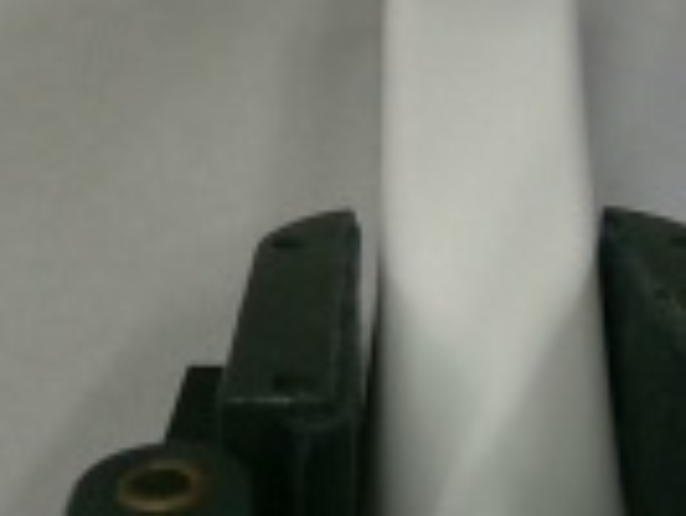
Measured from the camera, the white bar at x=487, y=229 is 0.088 m away.
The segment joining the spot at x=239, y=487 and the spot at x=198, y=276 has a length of 0.066 m.
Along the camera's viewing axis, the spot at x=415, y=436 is 0.077 m out.
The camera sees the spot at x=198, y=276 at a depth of 0.127 m.
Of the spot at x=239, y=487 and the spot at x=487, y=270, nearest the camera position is the spot at x=239, y=487.
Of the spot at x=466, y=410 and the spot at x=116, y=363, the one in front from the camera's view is the spot at x=466, y=410.
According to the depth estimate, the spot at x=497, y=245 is 0.087 m from the camera.
